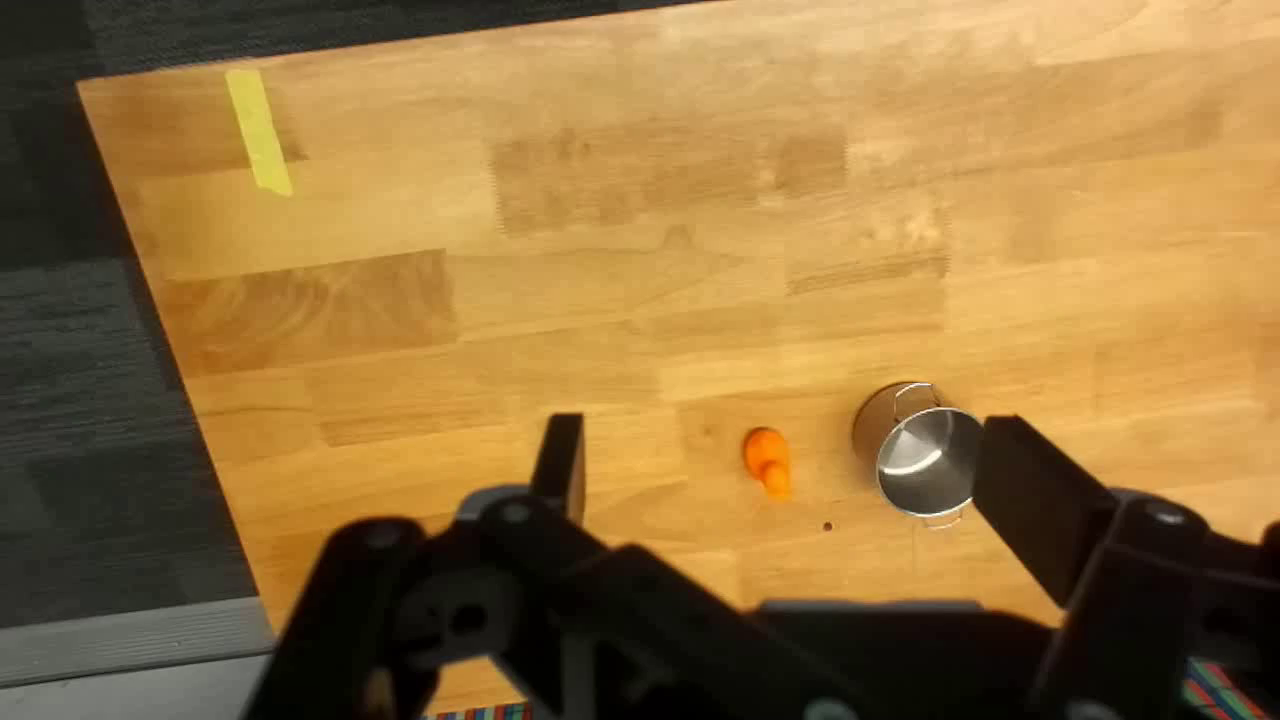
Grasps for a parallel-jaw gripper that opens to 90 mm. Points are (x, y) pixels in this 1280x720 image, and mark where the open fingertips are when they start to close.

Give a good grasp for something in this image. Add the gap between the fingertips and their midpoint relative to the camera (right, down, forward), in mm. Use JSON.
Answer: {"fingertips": [[737, 457], [797, 459]], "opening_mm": 52, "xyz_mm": [104, 81, 621]}

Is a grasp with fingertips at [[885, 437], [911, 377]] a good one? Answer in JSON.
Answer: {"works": false, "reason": "slips"}

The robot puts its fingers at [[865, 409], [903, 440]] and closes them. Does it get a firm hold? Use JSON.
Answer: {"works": true}

